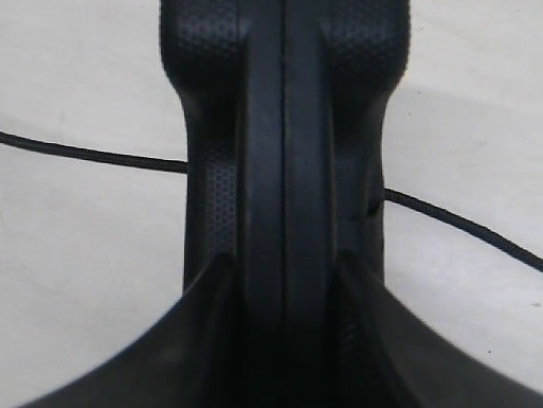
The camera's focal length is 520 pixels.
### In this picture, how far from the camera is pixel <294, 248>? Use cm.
Pixel <294, 248> is at a depth of 10.5 centimetres.

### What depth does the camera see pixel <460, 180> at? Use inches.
The range from the camera to pixel <460, 180> is 12.2 inches.

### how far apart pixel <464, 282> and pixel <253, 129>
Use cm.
Taking depth into account, pixel <464, 282> and pixel <253, 129> are 23.1 centimetres apart.

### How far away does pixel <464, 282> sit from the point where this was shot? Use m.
Measured from the camera, pixel <464, 282> is 0.301 metres away.

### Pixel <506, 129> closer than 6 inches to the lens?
nope

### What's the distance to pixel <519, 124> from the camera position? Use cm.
Relative to the camera, pixel <519, 124> sits at a depth of 30.9 centimetres.

